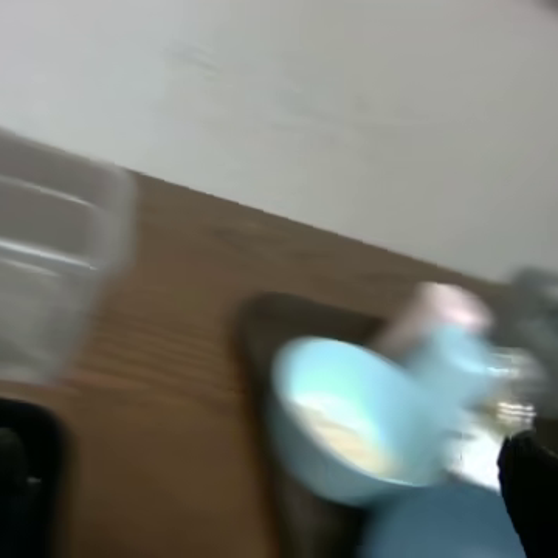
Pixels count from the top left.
**Report the distance the pale-blue round cup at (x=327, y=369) lies ahead of the fingertips along the gripper's heading. (in m)**
0.242

**I need to center on the pale-blue round cup. Shift left or right?**
right

